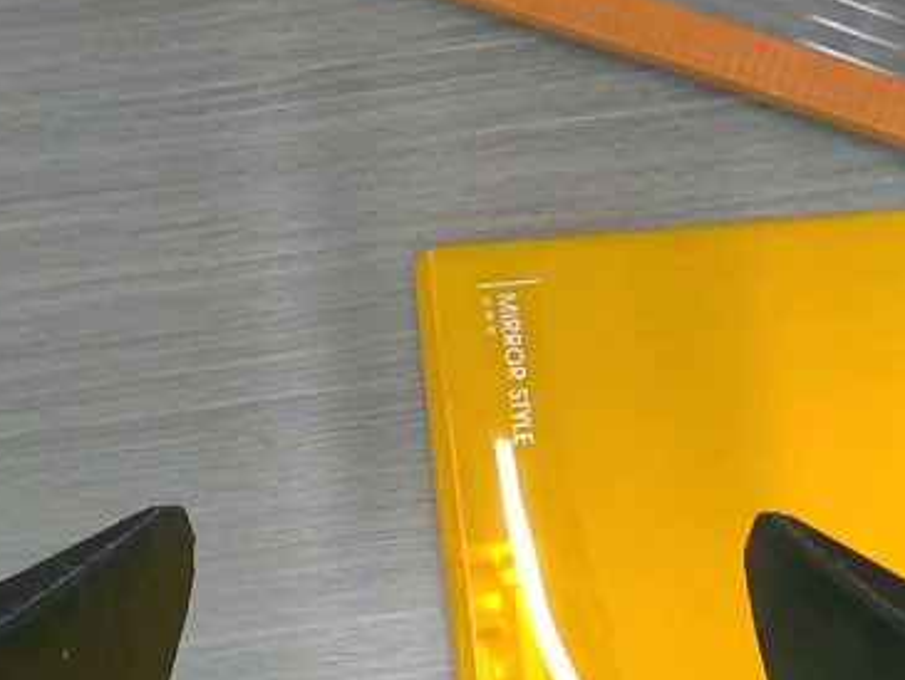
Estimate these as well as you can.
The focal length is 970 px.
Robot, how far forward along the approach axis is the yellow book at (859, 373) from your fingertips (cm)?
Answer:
Ignoring sideways offset, the yellow book at (859, 373) is ahead of the fingertips along the tool axis by 15.3 cm.
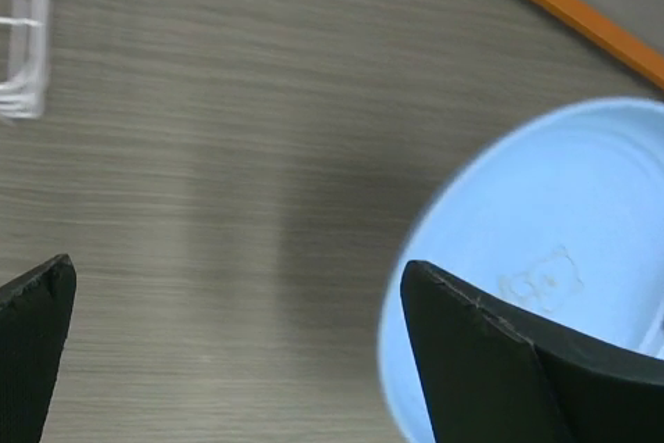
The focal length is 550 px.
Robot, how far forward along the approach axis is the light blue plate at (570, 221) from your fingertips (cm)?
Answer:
Ignoring sideways offset, the light blue plate at (570, 221) is ahead of the fingertips along the tool axis by 8.1 cm.
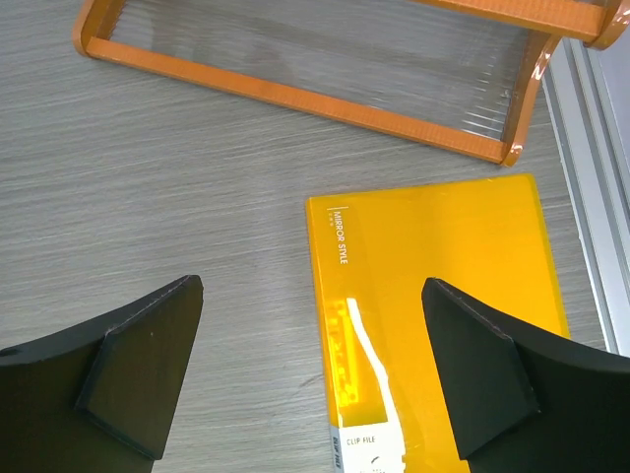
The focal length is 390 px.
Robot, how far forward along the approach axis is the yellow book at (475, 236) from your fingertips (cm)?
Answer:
Ignoring sideways offset, the yellow book at (475, 236) is ahead of the fingertips along the tool axis by 16.6 cm.
